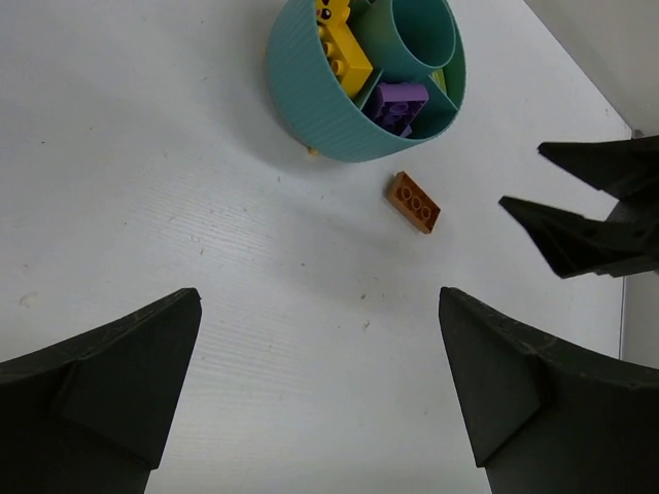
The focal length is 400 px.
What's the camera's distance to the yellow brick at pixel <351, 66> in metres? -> Approx. 0.253 m
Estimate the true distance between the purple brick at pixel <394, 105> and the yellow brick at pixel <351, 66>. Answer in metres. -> Approx. 0.041 m
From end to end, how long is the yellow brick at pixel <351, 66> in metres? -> Approx. 0.043 m
